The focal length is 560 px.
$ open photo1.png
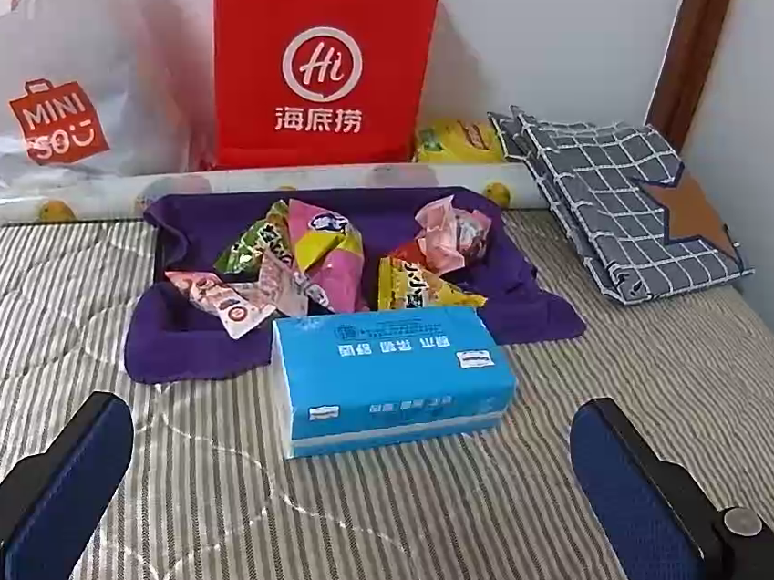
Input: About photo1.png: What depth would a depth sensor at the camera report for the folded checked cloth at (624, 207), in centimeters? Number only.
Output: 64
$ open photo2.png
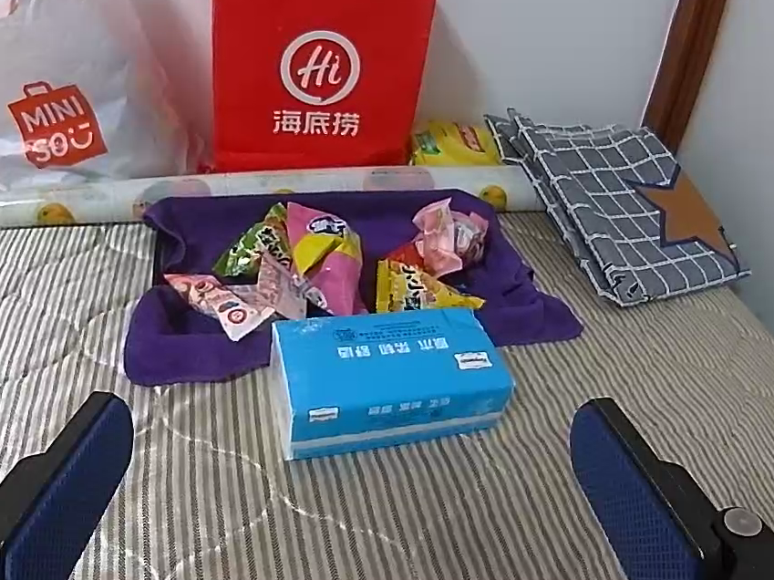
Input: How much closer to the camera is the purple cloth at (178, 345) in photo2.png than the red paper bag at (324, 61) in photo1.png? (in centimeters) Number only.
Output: 18
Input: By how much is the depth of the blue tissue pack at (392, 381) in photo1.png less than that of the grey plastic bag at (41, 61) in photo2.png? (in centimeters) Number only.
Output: 10
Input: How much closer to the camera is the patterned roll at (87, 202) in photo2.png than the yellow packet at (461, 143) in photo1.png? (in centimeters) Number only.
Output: 17
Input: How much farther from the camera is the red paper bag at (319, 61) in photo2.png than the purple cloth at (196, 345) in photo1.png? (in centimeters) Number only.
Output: 18
